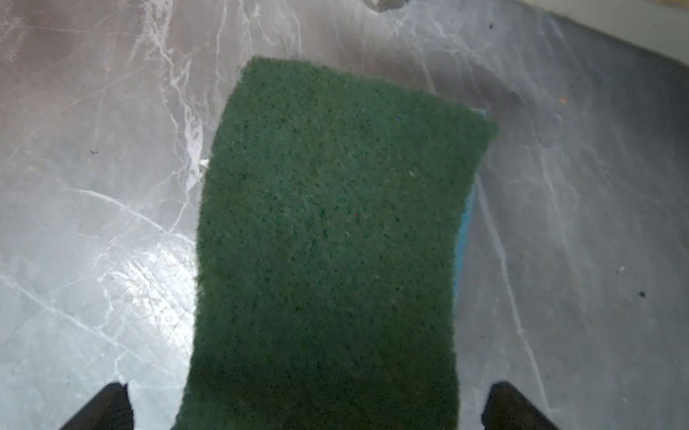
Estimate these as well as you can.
Operator: What distance is there between pixel x=579, y=228 and pixel x=12, y=420 in mm? Just the number.
Robot: 233
Operator: How far back from the lens is pixel x=538, y=55 in mm? Just the number.
Robot: 148
Operator: What's the z-distance of pixel x=579, y=228 from the camera in mm? Just the number.
Robot: 149
Operator: Now find how far pixel x=376, y=225 is from pixel x=538, y=55. Use mm. Just the number.
Robot: 101
Operator: Which is nearer to us in this shot, pixel x=150, y=173 or pixel x=376, y=225?
Robot: pixel x=376, y=225
Operator: the depth at pixel x=12, y=420 in mm? Just the number.
Robot: 161
